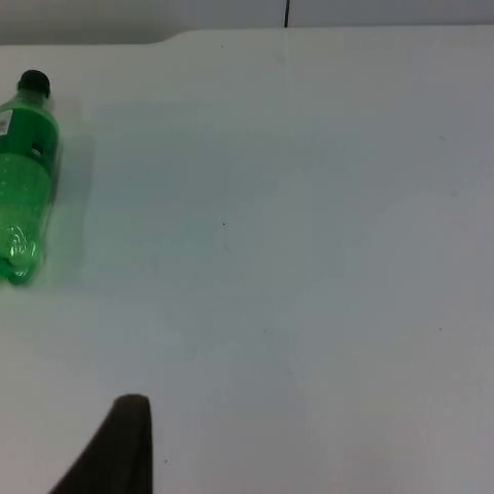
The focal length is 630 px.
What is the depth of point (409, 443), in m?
0.402
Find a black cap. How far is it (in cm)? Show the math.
Location: (32, 81)
Endpoints: (20, 78), (50, 86)
Apparent size = √((50 - 20)² + (86 - 78)²) = 31 px
True size ≈ 2.9 cm
Distance from the camera = focal length × true size / apparent size = 630 × 2.9 / 31 = 58.9 cm
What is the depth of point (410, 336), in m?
0.453
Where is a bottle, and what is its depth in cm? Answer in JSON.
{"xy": [0, 236], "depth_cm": 46.9}
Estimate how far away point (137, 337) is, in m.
0.460
